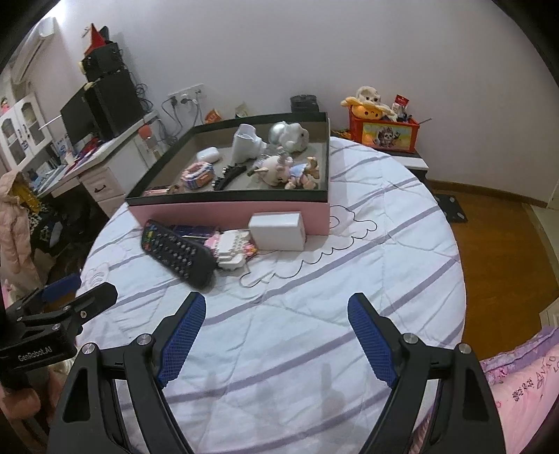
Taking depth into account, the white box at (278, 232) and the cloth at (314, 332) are 9.7 cm apart.
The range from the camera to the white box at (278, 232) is 20.4 cm.
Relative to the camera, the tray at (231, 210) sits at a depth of 22.7 cm.
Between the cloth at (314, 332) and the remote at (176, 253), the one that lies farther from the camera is the remote.
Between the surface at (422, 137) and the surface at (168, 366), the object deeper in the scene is the surface at (422, 137).
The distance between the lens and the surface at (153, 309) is 20.0 cm.
